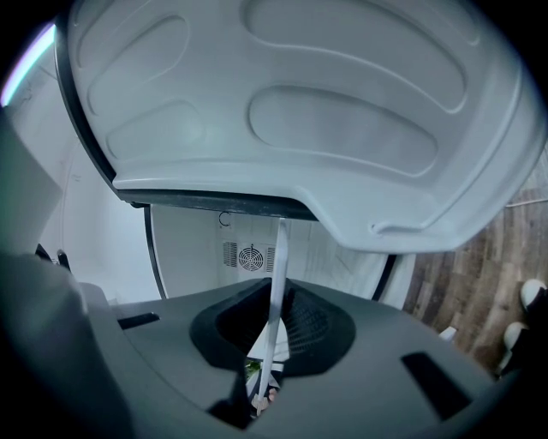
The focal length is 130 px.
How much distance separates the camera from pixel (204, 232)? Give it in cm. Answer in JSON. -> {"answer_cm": 33.7}
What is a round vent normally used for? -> It lets air flow through.
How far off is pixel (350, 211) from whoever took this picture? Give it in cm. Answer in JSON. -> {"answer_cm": 6.5}
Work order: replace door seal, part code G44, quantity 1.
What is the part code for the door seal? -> G44
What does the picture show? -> A wide-angle wrist or gripper view of a white appliance-like compartment with a raised, moulded panel, a round vent inside, and a wood-look floor to the right.
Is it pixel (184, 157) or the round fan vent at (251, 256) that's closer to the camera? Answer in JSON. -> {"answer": "pixel (184, 157)"}
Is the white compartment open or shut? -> Open
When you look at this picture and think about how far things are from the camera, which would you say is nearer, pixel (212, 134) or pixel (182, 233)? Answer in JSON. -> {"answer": "pixel (212, 134)"}
